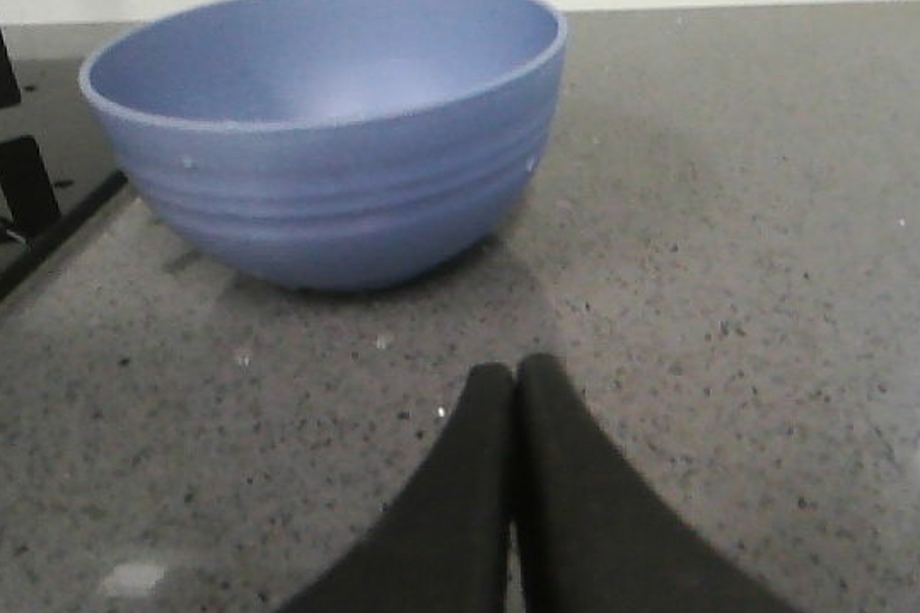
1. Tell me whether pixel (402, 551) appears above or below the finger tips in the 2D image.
Below.
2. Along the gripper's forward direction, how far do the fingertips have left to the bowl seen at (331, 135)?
Around 9.5 centimeters.
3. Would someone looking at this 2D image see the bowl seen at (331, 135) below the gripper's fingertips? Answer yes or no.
No.
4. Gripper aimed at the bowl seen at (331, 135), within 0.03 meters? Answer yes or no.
No.
